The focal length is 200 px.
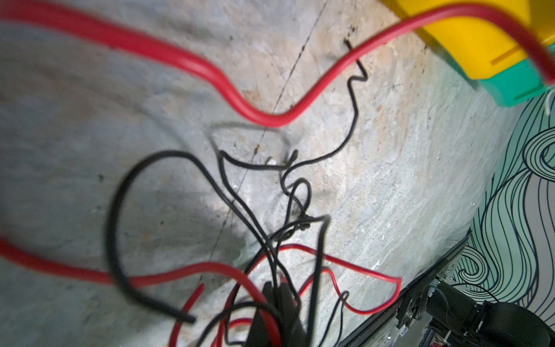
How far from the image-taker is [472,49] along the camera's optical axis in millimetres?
105

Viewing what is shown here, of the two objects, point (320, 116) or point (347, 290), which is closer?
point (320, 116)

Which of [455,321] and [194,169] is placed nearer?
[194,169]

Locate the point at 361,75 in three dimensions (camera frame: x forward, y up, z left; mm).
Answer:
(111, 50, -46)

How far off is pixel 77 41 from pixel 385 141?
0.530ft

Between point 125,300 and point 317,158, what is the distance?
0.101m

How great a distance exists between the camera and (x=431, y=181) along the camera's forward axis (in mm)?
233

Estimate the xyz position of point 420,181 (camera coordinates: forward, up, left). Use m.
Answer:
(0.213, -0.008, -0.151)

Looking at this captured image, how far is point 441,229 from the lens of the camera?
13.30 inches

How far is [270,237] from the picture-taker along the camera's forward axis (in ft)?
0.347

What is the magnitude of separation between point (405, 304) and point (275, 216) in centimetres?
34.5

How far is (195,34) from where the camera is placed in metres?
0.061

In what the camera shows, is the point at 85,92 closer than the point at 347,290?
Yes

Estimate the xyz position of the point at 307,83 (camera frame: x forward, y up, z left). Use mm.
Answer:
(91, 38, -13)

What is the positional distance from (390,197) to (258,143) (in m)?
0.149

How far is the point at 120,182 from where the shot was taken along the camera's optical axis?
0.061 metres

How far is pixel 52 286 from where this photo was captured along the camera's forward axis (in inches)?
2.27

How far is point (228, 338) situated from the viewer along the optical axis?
0.107m

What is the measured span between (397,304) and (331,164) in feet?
1.051

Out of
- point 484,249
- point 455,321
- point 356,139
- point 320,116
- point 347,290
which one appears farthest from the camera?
point 484,249

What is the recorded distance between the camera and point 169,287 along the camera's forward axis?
0.080 metres

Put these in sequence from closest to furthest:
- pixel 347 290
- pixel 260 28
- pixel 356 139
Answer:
pixel 260 28, pixel 356 139, pixel 347 290

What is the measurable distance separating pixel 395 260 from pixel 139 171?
0.281 meters
